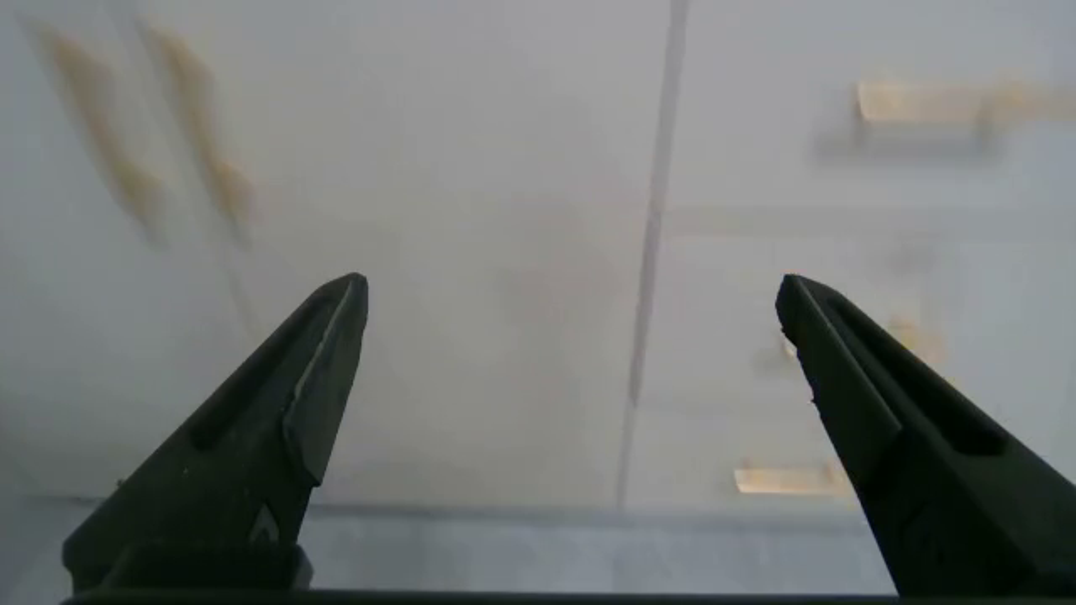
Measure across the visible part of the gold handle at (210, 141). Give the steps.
Physical size ≈ 15.9 cm
Endpoints: (173, 35), (238, 220)
Size in the image = sqrt((238 - 173)^2 + (220 - 35)^2) = 196 px
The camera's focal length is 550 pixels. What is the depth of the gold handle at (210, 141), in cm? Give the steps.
Distance = focal length * physical size / size in the image = 550 * 15.9 / 196 = 44.6 cm
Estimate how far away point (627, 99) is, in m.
0.427
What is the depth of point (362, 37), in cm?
40.6
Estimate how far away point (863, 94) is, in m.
0.415
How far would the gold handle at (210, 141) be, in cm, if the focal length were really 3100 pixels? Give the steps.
Distance = focal length * physical size / size in the image = 3100 * 15.9 / 196 = 251.5 cm
